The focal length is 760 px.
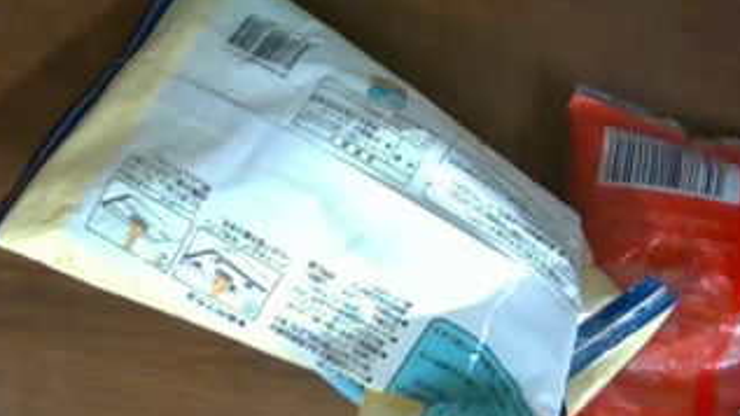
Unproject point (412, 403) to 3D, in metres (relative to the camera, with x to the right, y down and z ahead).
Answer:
(0.012, 0.061, 0.238)

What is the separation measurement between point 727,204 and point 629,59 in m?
0.065

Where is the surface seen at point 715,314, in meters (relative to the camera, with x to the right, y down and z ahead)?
(0.111, 0.035, 0.268)

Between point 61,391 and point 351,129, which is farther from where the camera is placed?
point 61,391

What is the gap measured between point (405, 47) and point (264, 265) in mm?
104

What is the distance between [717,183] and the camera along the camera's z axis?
277 mm

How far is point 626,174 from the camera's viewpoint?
0.277 m

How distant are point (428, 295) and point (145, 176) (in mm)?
97

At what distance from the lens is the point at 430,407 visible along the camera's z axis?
0.774 ft

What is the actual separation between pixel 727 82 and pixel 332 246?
167 mm

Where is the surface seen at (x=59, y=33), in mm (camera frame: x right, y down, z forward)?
(-117, -66, 275)

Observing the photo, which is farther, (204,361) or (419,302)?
(204,361)

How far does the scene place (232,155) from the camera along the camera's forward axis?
9.41 inches

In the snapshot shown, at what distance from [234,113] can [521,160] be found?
115mm

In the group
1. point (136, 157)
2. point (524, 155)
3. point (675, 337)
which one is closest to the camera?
point (136, 157)

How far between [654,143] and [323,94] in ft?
0.384

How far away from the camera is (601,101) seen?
293mm

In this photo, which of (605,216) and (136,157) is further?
(605,216)

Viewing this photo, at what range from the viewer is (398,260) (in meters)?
0.244

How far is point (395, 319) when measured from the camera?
0.241 metres

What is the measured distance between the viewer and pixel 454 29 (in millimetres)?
295

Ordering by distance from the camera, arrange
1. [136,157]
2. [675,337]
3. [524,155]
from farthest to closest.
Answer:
[524,155] > [675,337] > [136,157]

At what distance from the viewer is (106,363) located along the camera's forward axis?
0.280 m
